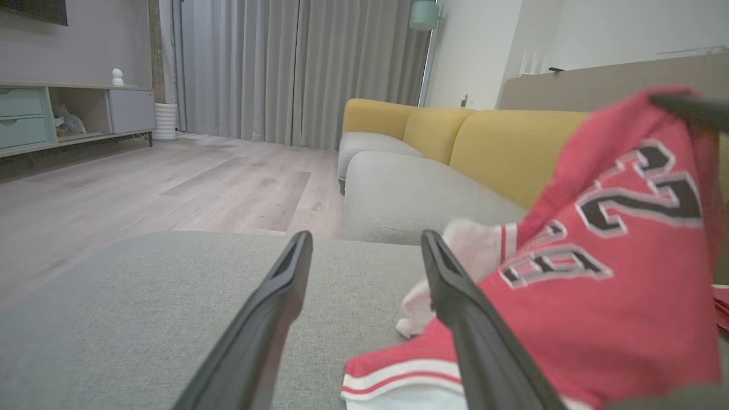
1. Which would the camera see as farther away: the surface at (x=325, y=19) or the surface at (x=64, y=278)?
surface at (x=325, y=19)
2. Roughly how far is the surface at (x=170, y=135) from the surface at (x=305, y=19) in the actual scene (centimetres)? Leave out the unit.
192
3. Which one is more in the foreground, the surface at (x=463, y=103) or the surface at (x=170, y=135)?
surface at (x=463, y=103)
